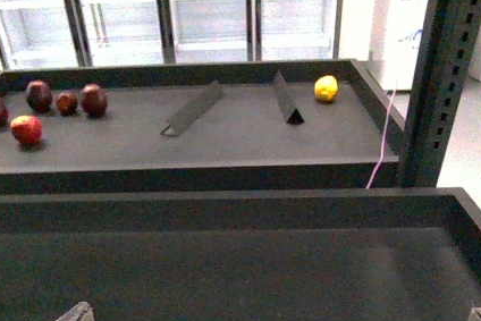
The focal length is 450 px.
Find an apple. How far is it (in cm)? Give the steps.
Pixel: (26, 127)
Edges: (26, 116), (26, 144)
Size in pixels = 144 - 116 = 28 px
Real size: about 7.1 cm
Distance = focal length * real size / size in pixels = 450 * 7.1 / 28 = 114.1 cm
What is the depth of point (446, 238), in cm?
77.7
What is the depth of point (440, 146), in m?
0.77
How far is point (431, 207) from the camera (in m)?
0.79
